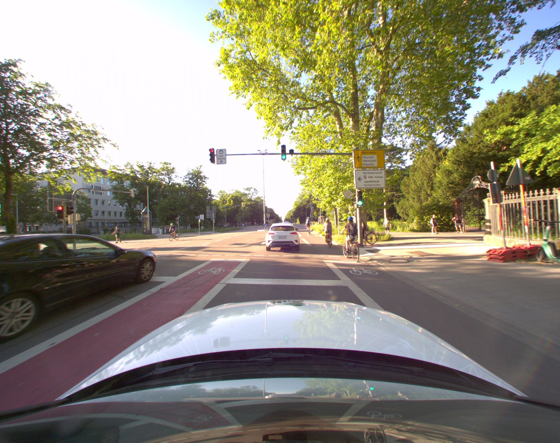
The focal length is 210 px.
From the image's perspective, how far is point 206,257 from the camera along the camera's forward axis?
9.57 metres

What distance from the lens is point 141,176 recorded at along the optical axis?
58.2 m

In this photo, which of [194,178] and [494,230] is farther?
[194,178]

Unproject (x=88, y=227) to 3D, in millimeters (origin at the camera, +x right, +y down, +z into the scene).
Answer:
(-52037, 1771, 55823)

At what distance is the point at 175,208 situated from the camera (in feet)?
170

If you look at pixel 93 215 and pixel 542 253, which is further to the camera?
pixel 93 215

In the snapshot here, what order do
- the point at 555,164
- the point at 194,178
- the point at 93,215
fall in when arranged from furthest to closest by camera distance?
the point at 93,215, the point at 194,178, the point at 555,164

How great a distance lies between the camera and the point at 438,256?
7700mm

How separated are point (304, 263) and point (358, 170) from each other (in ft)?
22.1

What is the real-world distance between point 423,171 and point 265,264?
43.4m

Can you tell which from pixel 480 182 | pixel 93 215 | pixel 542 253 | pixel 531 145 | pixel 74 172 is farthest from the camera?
pixel 93 215

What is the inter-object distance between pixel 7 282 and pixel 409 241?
1511 cm

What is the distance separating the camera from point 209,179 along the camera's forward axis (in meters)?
56.6

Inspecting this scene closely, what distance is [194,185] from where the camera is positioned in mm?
52946

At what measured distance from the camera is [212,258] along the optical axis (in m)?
9.26

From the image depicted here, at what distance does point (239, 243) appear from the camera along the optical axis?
616 inches

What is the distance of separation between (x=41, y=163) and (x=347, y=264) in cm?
1533

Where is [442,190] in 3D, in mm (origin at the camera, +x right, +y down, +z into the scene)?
(19602, -3665, 25859)

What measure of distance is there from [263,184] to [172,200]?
26039mm

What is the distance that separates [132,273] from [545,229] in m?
10.8

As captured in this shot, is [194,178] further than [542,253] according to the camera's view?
Yes

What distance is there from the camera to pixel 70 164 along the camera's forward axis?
11.5 meters

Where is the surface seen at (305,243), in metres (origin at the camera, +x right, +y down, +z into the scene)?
(1.51, 1.60, 14.92)
